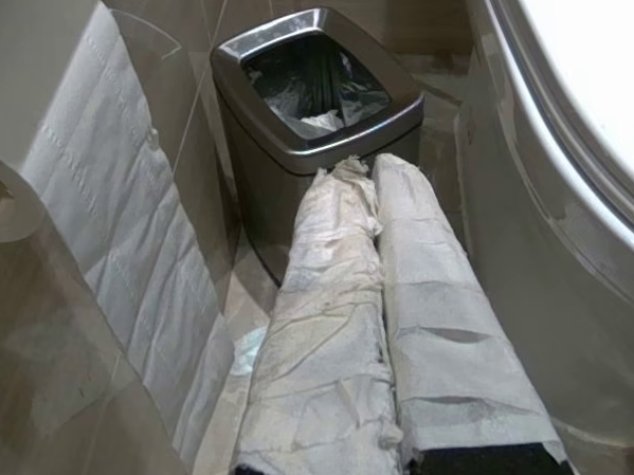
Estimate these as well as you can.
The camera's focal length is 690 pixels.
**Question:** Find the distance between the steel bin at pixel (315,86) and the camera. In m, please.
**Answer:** 0.835 meters

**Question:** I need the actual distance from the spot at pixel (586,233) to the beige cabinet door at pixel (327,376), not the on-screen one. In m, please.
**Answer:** not in frame

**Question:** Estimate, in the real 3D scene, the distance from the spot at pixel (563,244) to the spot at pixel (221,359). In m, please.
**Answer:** 0.262 meters

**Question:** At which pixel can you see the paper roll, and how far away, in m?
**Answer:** (48,116), 0.259 meters

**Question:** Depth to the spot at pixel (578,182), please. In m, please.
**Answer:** 0.464 meters

